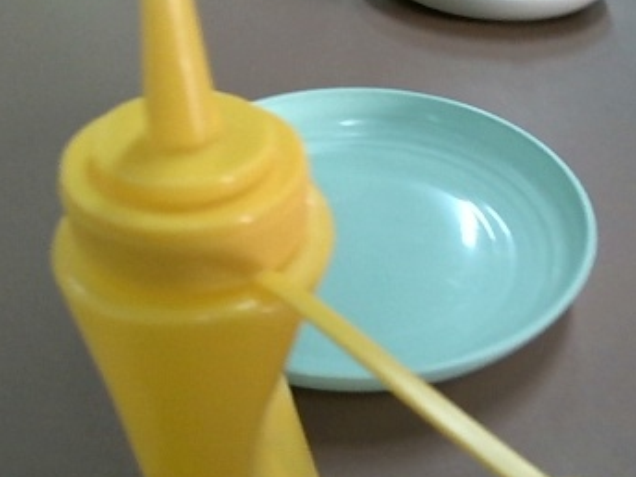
Input: Need to know how much deeper the surface at (0, 91) is than the surface at (612, 394). Use millimetres. A rough figure will do.
Output: About 190 millimetres.
Input: Need to know how much deeper the surface at (463, 235) is than the surface at (207, 448). Use millimetres. A rough figure will do.
Output: About 190 millimetres.
Input: Need to know how much deeper the surface at (134, 95) is than the surface at (357, 342). Use millimetres. A rough figure will do.
Output: About 342 millimetres.
Input: Does the surface at (78, 54) fall at a range of less than 300 millimetres from the camera? (Y/N)
Output: N.
Input: The surface at (357, 342) from the surface at (463, 235), distance, in millimetres? A rough figure will do.
Output: About 233 millimetres.
Input: What's the as-the-crow-flies distance from the surface at (78, 54) to the surface at (0, 91), in millimetres? A rough figure will do.
Output: About 58 millimetres.
